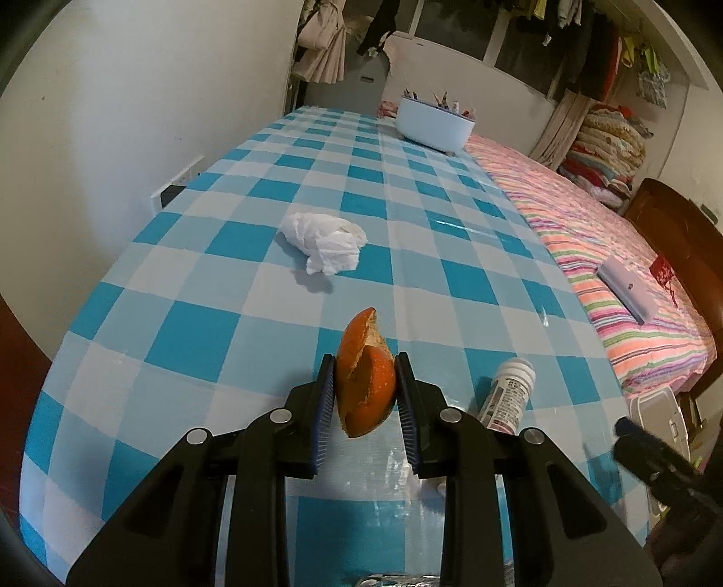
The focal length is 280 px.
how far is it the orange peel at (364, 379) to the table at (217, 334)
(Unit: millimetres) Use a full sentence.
The distance of the orange peel at (364, 379) from the table at (217, 334) is about 124mm.
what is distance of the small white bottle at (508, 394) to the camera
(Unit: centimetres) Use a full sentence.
The camera is separated from the small white bottle at (508, 394) by 15.4cm.
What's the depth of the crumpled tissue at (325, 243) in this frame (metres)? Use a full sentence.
The estimated depth of the crumpled tissue at (325, 243) from the camera is 0.210m.
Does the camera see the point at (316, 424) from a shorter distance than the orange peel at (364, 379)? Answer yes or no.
Yes.
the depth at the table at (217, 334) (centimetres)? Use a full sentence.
Along the camera's viewing axis, the table at (217, 334) is 17.2cm out.
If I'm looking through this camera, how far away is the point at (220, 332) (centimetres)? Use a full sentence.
From where the picture was taken, the point at (220, 332) is about 17.4cm away.
